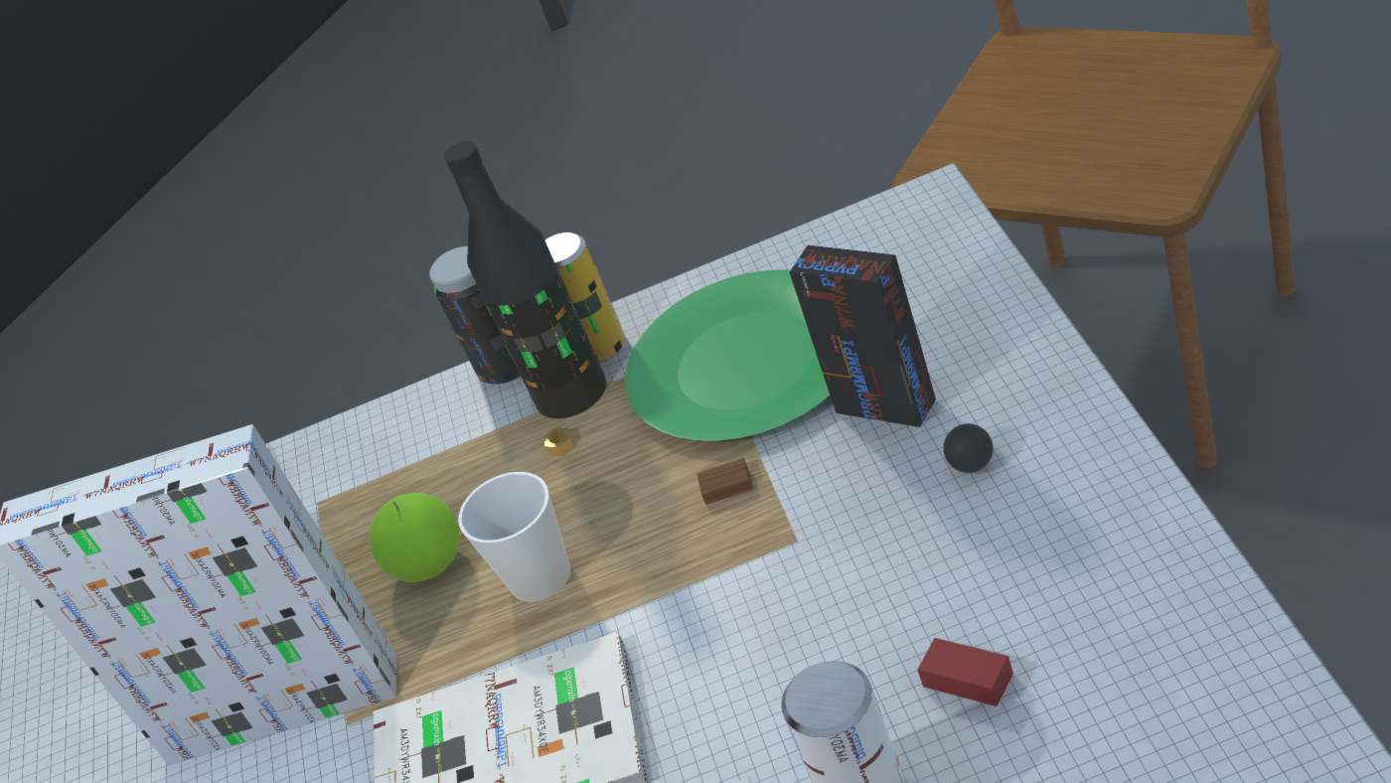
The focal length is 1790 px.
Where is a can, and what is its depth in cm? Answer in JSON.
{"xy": [840, 726], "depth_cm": 124.5}
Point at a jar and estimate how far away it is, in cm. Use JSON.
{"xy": [471, 318], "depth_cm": 177.2}
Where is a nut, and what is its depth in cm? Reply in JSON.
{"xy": [558, 441], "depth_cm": 174.3}
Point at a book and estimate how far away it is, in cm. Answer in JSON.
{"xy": [521, 724], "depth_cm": 146.8}
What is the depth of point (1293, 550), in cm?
242.6
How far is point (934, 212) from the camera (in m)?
1.837
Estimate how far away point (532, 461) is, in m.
1.734
